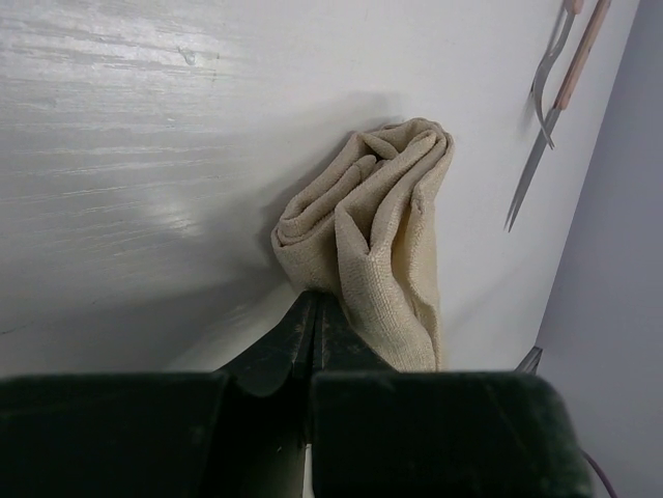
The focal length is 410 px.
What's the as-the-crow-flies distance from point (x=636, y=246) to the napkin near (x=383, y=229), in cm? 61.1 centimeters
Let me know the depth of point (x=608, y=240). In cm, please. 59.4 centimeters from the camera.
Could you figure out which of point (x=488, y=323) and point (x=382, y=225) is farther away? Point (x=488, y=323) is further.
